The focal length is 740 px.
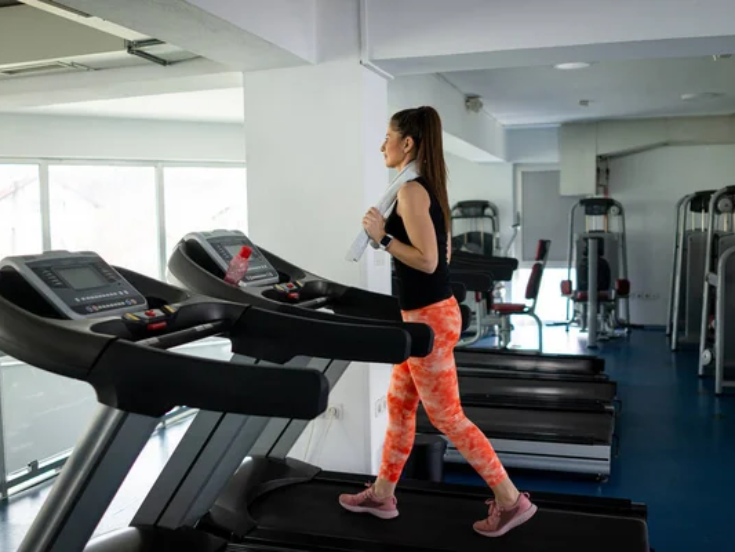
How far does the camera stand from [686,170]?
8.88 meters

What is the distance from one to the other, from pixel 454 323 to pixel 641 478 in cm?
185

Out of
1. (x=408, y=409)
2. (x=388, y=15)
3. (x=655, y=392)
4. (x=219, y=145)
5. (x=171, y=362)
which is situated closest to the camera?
(x=171, y=362)

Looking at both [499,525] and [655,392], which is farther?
[655,392]

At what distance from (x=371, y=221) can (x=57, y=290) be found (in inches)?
42.9

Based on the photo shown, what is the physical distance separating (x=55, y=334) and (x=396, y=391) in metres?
1.39

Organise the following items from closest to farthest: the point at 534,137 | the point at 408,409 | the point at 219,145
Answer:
the point at 408,409 → the point at 219,145 → the point at 534,137

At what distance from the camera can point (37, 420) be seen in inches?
173

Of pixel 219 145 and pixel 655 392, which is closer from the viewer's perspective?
pixel 655 392

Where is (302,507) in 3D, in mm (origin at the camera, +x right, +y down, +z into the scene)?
(-262, 936, 3026)

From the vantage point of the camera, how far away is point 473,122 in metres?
7.33

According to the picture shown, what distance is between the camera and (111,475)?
1714mm

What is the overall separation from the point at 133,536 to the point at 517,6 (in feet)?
8.52

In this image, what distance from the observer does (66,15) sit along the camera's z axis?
3.13 m

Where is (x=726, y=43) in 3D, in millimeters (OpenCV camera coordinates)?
(1550, -1005, 3186)

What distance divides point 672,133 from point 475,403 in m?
5.50

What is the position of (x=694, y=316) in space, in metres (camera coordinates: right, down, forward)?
(3.31, 0.41, 7.47)

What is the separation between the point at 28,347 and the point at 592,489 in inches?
116

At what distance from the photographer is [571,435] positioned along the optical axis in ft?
12.9

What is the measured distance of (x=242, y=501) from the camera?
2.97 metres

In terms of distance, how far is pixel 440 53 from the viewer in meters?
3.39

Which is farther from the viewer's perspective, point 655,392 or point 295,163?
point 655,392

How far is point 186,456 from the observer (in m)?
2.35
